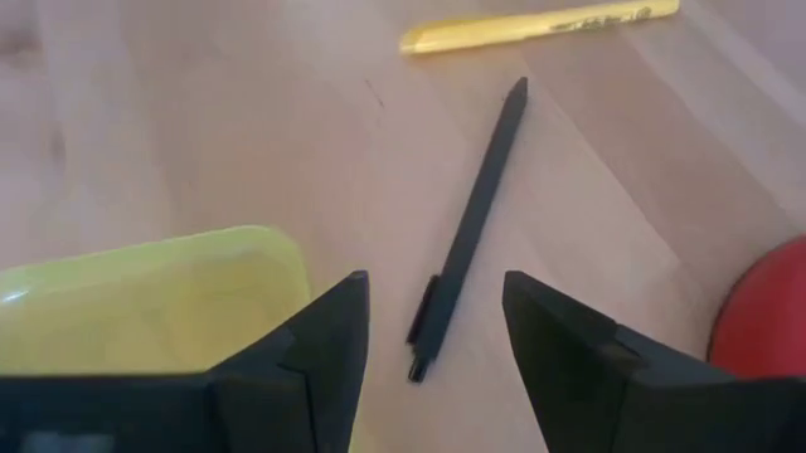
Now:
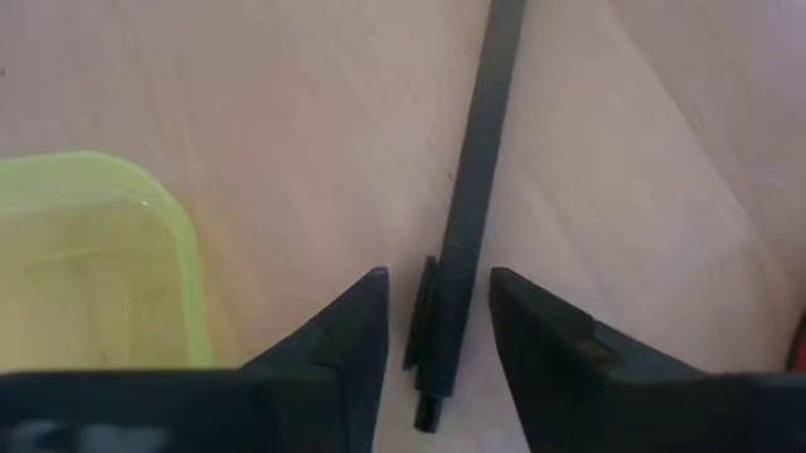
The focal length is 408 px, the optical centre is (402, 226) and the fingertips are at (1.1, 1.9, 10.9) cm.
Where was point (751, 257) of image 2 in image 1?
[676, 277]
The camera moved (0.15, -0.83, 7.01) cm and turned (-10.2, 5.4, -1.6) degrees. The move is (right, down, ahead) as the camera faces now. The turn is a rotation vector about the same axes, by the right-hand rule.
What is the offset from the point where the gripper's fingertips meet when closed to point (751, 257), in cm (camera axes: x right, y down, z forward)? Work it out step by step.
Match in image 1: (676, 277)
Lens distortion: small
With the camera's turn undone = (676, 277) rotated by (10.2, -5.4, 1.6) degrees = (621, 210)
Shift in x = 621 - 751 = -130 px
Pixels from centre = 621 - 402 = 219 px
Depth = (focal length * move right - pixels from centre * move ahead) / shift = (408 * 0.15 - 219 * 7.01) / (-130) = (61.2 - 1535.19) / (-130) = -1473.99 / (-130) = 11.3 cm
Right of the camera ~ 9.8 cm
Down from the camera ~ 0.9 cm
Offset = (right, down, depth) - fingertips = (9.8, 0.9, 11.3) - (1.1, 1.9, 10.9) = (8.7, -1.0, 0.4) cm
Is that point where the fingertips would close? no
